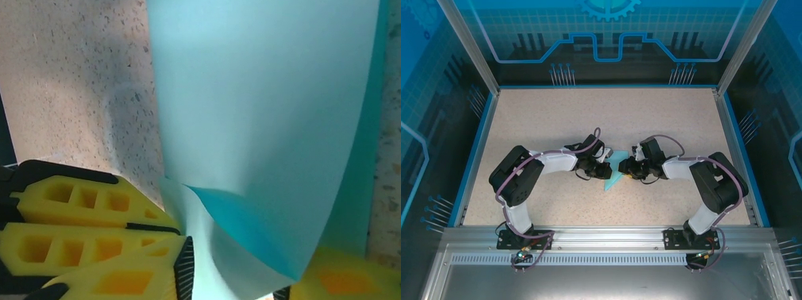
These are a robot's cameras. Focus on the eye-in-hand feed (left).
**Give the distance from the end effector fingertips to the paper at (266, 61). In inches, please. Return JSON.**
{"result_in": 2.2}

